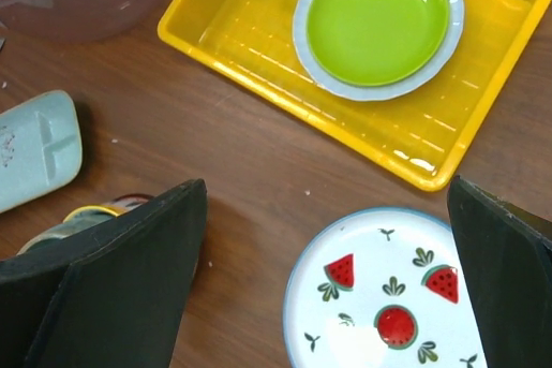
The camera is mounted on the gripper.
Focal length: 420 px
[request] Is the lime-green plate near (379, 14) lost if only the left half of the frame is kept?
A) no B) yes
[reply] B) yes
[request] Which border of the image, left or right, is nearer to the lime-green plate near (379, 14)?
A) left B) right
[reply] B) right
